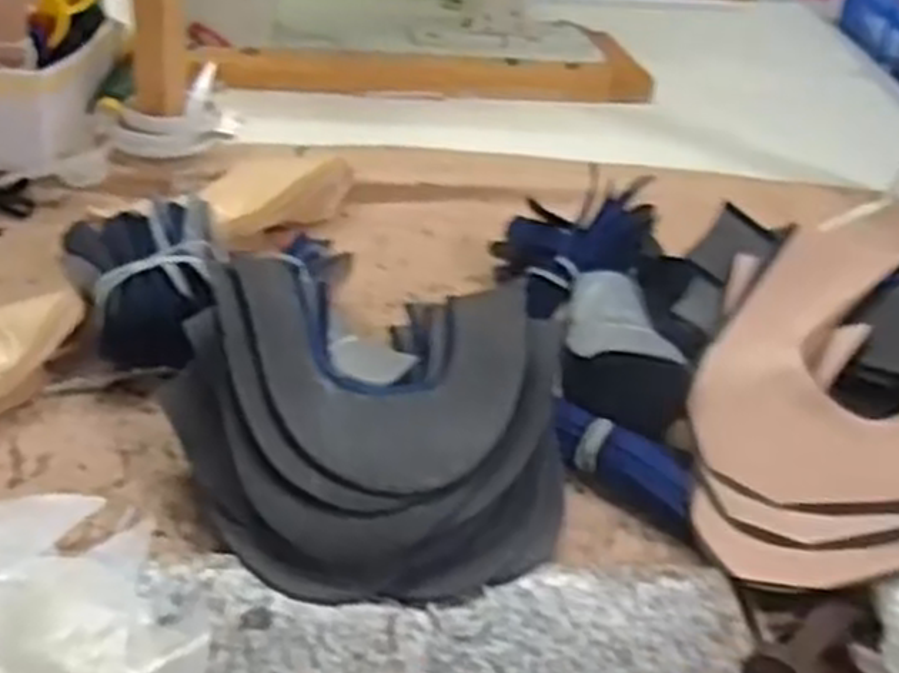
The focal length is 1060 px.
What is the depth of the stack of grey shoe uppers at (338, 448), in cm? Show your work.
Edge pixels: (163, 408), (554, 408)
Actual span ≈ 23.3 cm
Apparent span = 554 - 163 = 391 px
Distance = focal length × actual span / apparent span = 1060 × 23.3 / 391 = 63.2 cm
